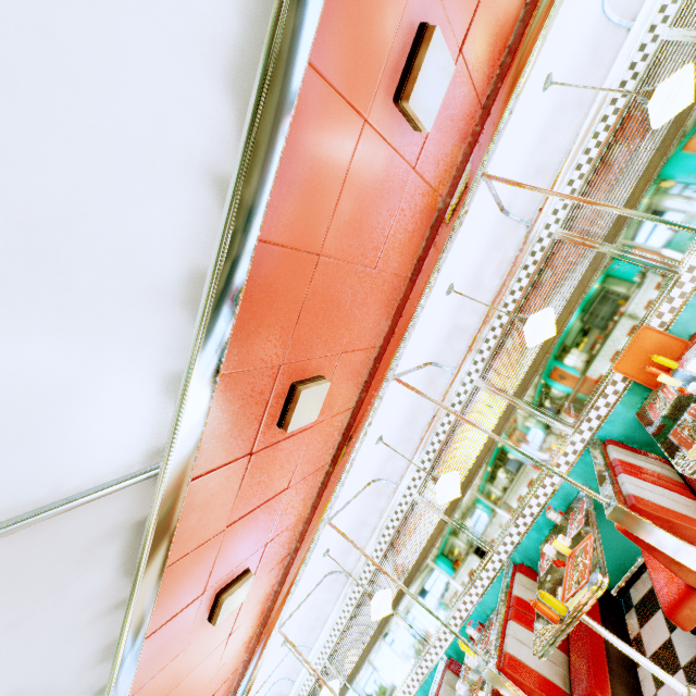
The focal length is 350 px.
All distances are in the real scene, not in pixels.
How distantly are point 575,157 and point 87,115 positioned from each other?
458cm

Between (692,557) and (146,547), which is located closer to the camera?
(146,547)

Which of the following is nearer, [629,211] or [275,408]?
[275,408]

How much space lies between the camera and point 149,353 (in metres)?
1.19

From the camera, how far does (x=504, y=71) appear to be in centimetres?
251

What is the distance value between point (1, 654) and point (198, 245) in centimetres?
166

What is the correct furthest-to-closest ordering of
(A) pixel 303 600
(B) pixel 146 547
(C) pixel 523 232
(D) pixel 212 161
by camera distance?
(A) pixel 303 600 > (C) pixel 523 232 > (B) pixel 146 547 > (D) pixel 212 161

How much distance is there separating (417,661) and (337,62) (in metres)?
7.42

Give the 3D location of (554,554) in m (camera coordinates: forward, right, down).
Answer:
(3.77, 2.23, 2.23)

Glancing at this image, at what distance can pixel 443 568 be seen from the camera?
515 centimetres

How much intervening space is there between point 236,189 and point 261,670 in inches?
267

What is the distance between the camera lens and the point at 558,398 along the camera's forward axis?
421 cm

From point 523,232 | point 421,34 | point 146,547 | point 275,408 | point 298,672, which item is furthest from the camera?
point 298,672

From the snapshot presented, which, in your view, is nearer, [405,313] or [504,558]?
[405,313]

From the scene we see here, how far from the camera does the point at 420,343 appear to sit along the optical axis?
3.82m

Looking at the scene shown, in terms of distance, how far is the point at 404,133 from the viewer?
1966 mm

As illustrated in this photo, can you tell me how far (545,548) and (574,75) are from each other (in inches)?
198

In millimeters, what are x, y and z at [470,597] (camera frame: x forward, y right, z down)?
(4938, 1736, 3541)

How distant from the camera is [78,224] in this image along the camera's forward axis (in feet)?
2.82

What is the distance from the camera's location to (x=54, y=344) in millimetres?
941

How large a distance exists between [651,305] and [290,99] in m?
4.31

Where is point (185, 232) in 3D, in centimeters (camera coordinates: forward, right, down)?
(109, -51, -36)

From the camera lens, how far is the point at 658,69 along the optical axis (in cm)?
347
